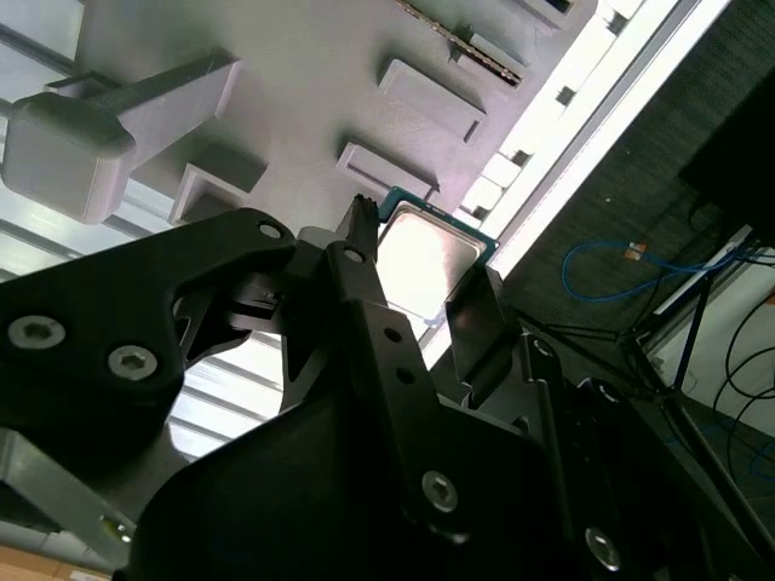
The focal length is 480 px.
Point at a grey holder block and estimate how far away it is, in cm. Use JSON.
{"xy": [402, 84], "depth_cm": 24.1}
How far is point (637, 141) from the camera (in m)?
1.100
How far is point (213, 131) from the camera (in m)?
0.265
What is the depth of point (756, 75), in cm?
101.6
